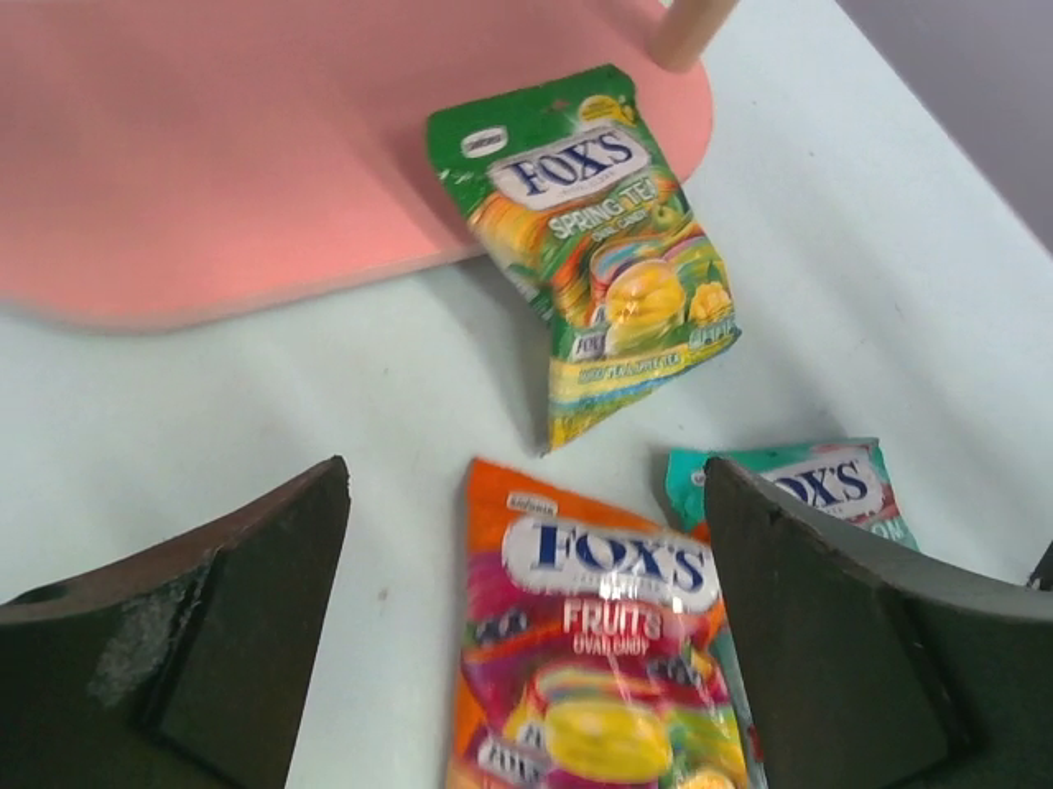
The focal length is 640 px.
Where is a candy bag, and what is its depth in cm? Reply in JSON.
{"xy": [553, 168], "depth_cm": 29.5}
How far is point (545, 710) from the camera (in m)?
0.253
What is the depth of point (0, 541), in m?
0.239
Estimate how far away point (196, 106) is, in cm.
27.8
